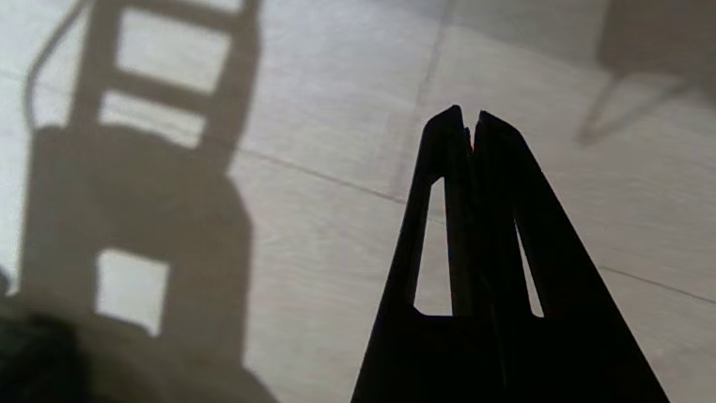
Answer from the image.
point 691,104 distance from lens - 13.3in.
camera depth of point 197,59 - 16.0in.
point 71,276 camera range - 20.1in.
nearer of point 101,16 and point 37,286 - Point 101,16.
farther from lens, point 7,344 or point 505,38 - Point 7,344.
point-to-point distance point 7,344–point 101,16 - 9.6in.
point 197,59 ↔ point 37,286 distance - 9.8in.
